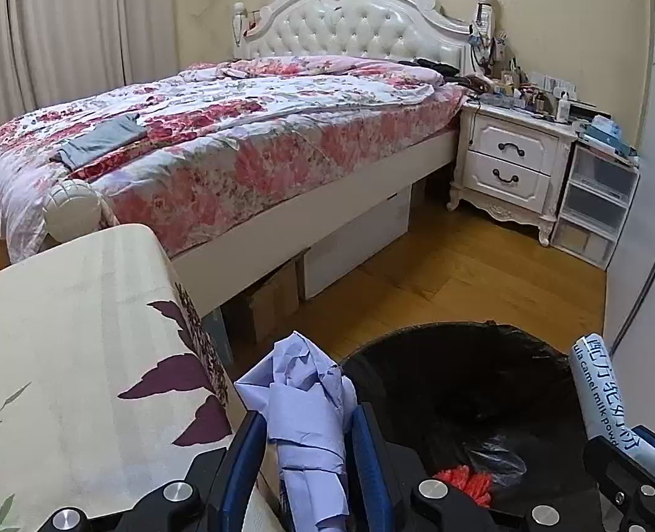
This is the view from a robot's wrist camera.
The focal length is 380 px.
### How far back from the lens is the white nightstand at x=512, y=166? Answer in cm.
152.4 cm.

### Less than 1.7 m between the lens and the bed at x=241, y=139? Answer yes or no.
yes

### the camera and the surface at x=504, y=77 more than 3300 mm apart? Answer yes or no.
no

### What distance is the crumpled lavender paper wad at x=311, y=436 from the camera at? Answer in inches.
3.8 in or so.

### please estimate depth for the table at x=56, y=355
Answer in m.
Its depth is about 0.192 m.

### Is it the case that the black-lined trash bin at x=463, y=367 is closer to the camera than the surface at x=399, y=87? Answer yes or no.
yes

